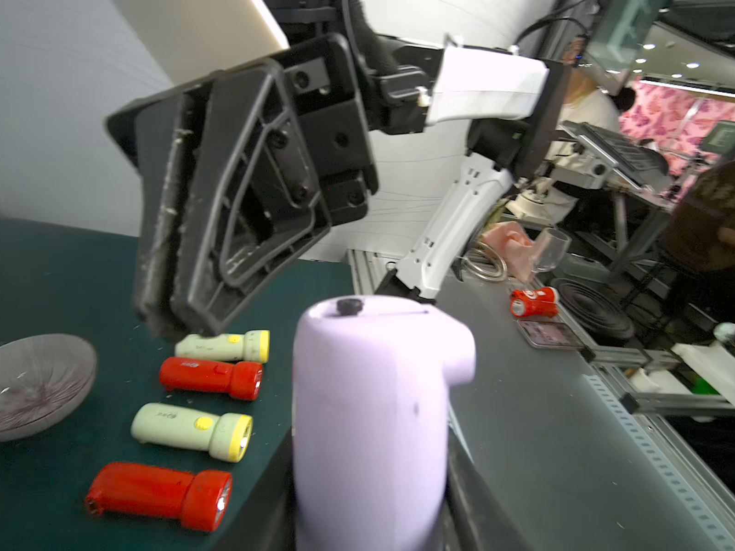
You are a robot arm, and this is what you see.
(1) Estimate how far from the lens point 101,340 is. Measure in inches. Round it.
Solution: ~17 in
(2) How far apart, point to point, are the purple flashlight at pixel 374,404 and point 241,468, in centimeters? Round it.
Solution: ~38 cm
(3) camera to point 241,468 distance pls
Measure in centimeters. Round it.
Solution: ~36 cm
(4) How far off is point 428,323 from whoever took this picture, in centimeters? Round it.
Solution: ~7 cm
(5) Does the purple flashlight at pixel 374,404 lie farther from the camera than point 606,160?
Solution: no
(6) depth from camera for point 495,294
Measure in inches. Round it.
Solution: ~32 in
